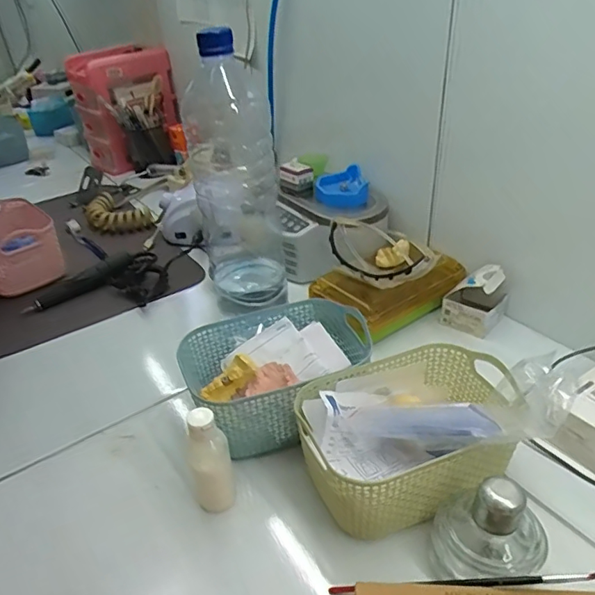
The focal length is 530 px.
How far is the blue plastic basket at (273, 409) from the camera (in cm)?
51.2
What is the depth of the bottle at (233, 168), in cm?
56.2
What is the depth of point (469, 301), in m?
0.574
